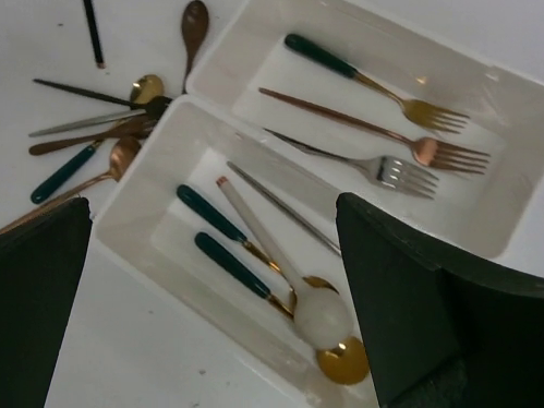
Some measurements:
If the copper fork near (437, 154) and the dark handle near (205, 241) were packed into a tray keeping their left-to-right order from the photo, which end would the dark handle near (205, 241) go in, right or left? Left.
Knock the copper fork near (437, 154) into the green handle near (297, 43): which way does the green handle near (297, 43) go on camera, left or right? Left.
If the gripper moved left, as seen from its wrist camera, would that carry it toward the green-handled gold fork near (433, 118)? No.
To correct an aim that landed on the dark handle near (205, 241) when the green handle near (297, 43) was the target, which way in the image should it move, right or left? Right.
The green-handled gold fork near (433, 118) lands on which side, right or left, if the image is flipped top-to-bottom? Right.
